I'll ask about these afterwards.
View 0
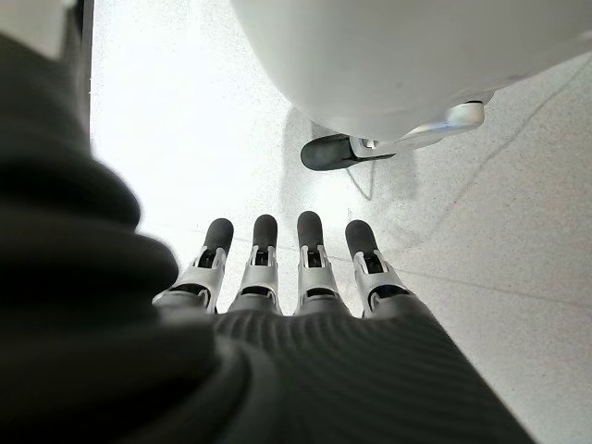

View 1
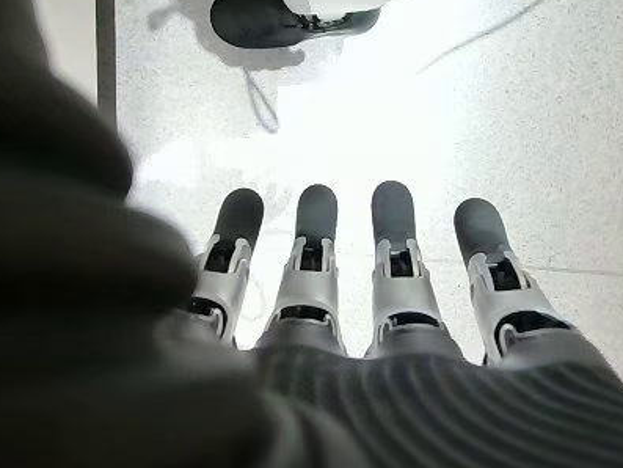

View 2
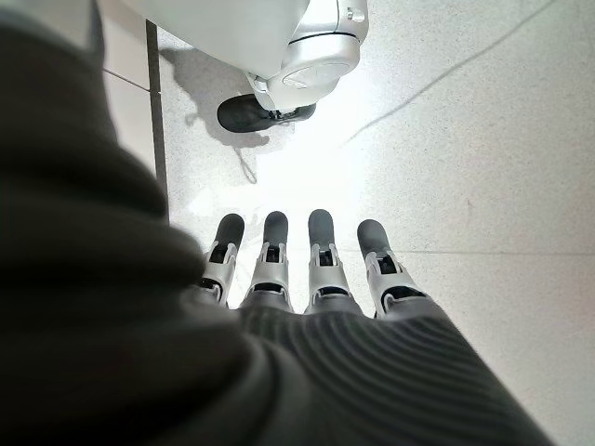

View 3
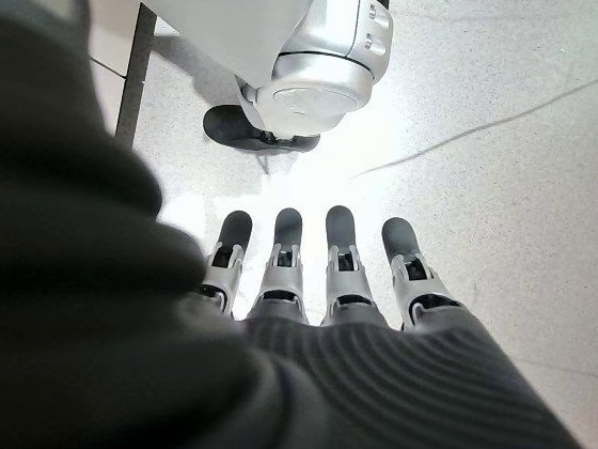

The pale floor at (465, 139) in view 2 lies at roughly 49.3 centimeters from the camera.
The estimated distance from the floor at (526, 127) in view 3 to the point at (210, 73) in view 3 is 49.0 centimeters.
